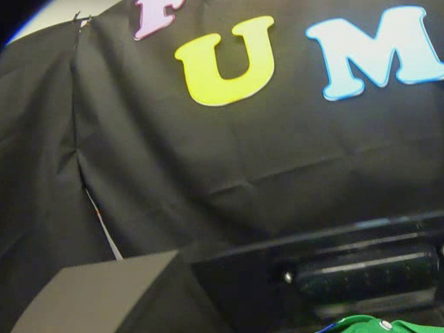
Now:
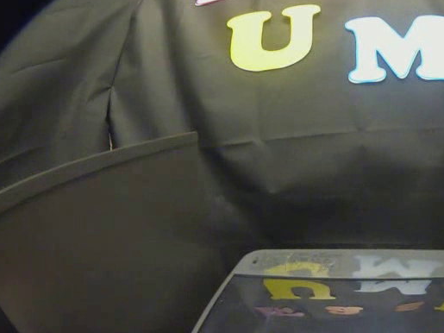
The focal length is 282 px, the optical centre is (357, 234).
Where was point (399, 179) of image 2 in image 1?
[400, 197]
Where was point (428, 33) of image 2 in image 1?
[400, 27]
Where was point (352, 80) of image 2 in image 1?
[328, 98]
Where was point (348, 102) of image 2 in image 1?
[330, 123]
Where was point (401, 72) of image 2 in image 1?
[380, 80]
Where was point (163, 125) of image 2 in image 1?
[143, 183]
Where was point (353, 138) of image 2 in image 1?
[342, 163]
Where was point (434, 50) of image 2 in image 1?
[411, 47]
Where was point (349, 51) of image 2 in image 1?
[318, 64]
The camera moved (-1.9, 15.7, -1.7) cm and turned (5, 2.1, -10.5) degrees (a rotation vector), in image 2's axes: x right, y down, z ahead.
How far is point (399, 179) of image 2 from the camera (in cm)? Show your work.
Match in image 1: (400, 197)
Lens distortion: too large to triangulate
Depth by eye ≈ 81.5 cm
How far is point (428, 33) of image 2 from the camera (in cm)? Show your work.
Match in image 1: (400, 27)
Lens distortion: too large to triangulate
Depth by eye ≈ 62.7 cm
